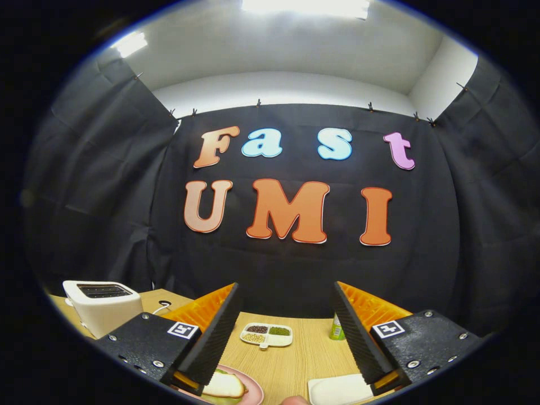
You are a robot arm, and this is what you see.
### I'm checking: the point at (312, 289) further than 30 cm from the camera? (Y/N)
Y

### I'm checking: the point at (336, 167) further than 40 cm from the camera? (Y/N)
Y

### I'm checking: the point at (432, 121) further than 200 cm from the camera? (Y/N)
N

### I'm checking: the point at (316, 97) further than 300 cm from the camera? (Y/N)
N

